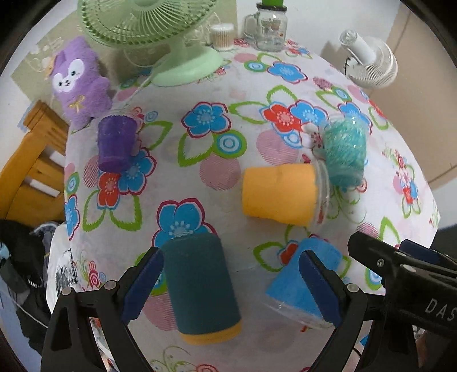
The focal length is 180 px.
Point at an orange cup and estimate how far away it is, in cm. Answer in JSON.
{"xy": [281, 193], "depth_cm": 15.5}
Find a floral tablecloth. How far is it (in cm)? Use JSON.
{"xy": [200, 178], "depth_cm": 22.8}
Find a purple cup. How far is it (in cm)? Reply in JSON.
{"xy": [116, 142], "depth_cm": 19.9}
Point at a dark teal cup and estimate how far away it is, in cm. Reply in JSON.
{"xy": [201, 288], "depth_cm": 14.1}
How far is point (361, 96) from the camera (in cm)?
27.2
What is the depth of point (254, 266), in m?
0.192
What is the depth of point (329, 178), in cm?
19.6
